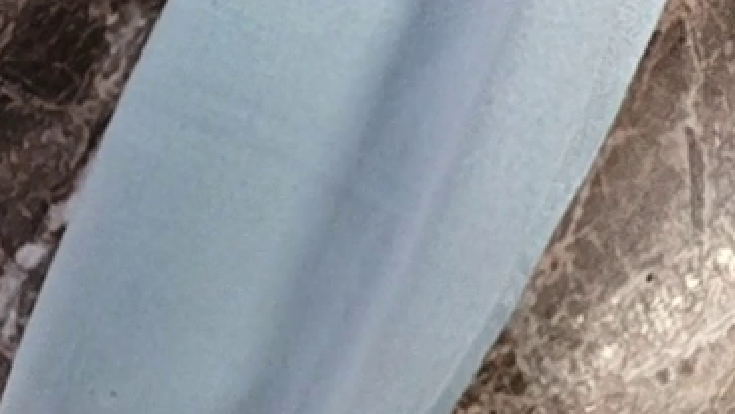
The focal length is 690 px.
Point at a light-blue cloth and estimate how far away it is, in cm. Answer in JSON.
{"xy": [380, 81], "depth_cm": 9.3}
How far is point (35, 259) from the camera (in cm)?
10.7
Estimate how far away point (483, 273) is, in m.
0.092
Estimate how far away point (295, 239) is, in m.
0.096
